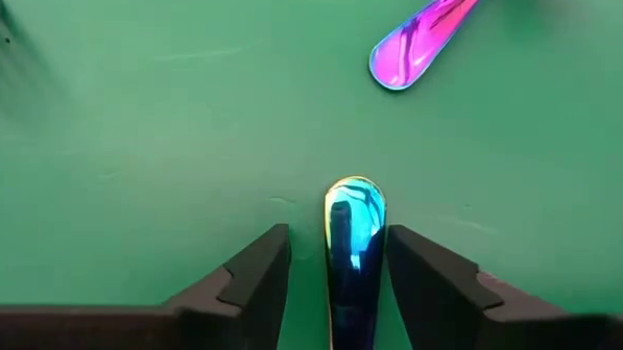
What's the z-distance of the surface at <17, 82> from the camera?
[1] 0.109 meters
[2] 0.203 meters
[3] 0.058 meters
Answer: 1
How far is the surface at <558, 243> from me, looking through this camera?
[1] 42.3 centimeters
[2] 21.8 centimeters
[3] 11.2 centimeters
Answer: 3
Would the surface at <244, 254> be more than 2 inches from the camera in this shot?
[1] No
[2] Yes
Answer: 2
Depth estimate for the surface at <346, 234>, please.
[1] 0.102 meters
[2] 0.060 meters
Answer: 1
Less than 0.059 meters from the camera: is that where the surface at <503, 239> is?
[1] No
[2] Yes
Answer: 1
